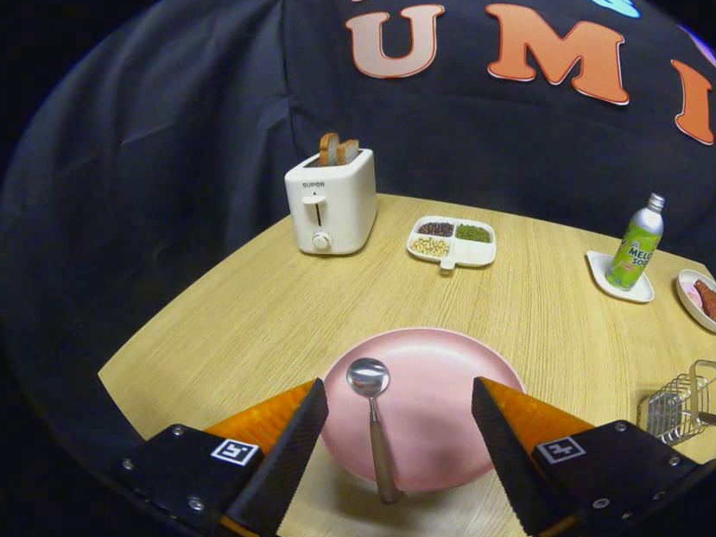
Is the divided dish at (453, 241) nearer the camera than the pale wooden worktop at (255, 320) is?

no

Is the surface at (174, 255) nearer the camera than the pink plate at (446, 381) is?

no

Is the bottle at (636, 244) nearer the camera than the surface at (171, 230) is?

yes

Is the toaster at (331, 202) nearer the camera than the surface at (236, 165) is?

yes

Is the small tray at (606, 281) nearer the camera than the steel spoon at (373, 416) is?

no

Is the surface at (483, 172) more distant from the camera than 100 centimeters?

no

